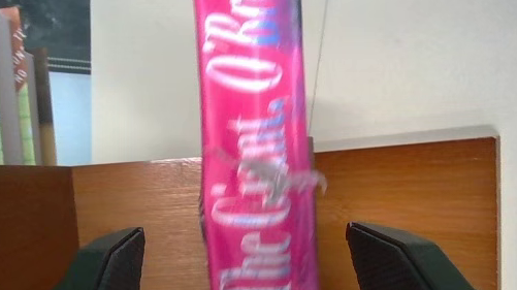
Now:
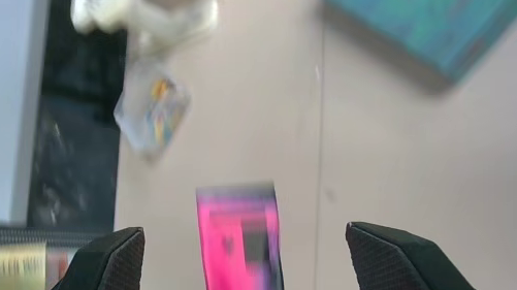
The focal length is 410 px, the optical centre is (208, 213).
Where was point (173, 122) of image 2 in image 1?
out of view
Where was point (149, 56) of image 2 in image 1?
out of view
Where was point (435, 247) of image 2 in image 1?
on the gripper
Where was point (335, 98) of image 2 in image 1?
out of view
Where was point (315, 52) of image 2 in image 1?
out of view
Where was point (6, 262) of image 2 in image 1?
out of view
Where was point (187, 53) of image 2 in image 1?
out of view
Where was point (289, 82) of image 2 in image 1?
out of view
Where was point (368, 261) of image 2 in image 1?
on the gripper
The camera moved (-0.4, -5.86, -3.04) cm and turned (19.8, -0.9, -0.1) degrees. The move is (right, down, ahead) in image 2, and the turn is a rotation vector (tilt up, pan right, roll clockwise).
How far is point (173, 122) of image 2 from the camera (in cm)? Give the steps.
Same point in image 1: out of view, so can't triangulate
Estimated depth ≈ 53.9 cm
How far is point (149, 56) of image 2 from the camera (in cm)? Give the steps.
Same point in image 1: out of view, so can't triangulate
Estimated depth ≈ 58.1 cm
